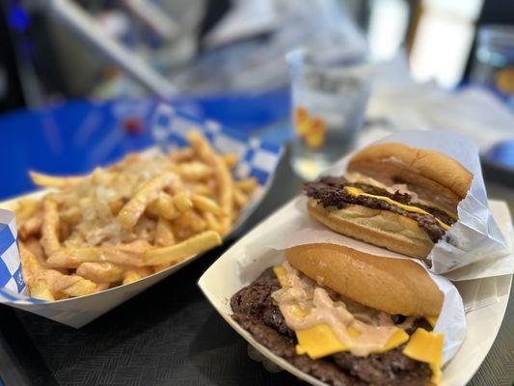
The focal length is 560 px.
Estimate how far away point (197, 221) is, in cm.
41.5
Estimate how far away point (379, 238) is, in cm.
33.8
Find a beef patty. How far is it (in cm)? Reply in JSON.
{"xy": [342, 198], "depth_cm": 34.9}
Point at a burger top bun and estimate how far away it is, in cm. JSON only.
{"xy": [370, 278], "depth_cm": 32.4}
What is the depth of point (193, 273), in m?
0.420
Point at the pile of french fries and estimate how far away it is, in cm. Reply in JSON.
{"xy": [127, 220], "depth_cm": 37.4}
